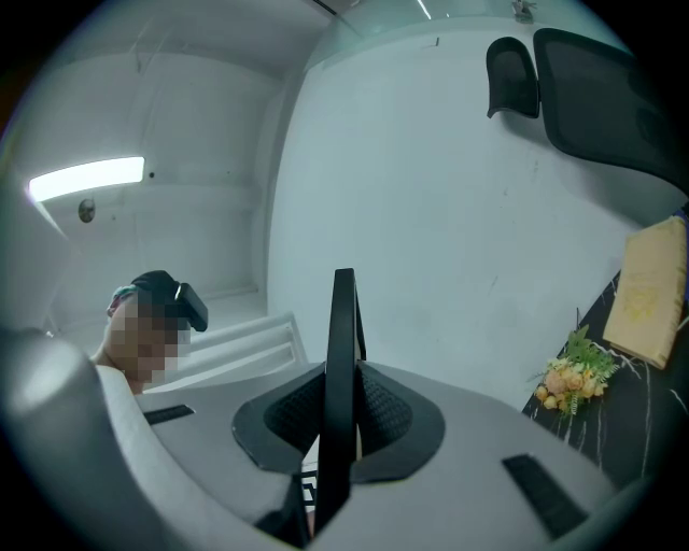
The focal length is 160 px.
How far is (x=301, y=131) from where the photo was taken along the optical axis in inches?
35.62

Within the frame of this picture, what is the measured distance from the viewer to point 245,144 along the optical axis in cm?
144.2

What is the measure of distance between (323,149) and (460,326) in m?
1.103

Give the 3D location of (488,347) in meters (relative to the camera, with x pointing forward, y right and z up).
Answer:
(0.425, 0.489, -0.237)

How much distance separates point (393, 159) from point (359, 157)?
0.186 meters

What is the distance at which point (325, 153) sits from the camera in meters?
0.792

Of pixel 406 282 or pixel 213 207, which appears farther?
pixel 213 207

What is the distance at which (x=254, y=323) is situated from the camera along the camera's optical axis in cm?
104.1

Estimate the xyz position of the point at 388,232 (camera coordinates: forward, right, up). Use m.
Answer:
(0.634, 0.175, 0.181)

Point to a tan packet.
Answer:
(646, 292)

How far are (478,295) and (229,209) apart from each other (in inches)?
87.28

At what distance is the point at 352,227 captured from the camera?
74.8cm

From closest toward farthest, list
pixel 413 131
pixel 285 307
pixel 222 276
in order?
pixel 413 131
pixel 285 307
pixel 222 276

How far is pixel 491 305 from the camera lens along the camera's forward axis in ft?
1.363

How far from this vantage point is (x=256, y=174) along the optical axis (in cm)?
164.7

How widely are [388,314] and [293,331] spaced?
36.33 inches

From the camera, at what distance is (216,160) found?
4.301 feet

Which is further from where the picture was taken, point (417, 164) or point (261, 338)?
point (261, 338)
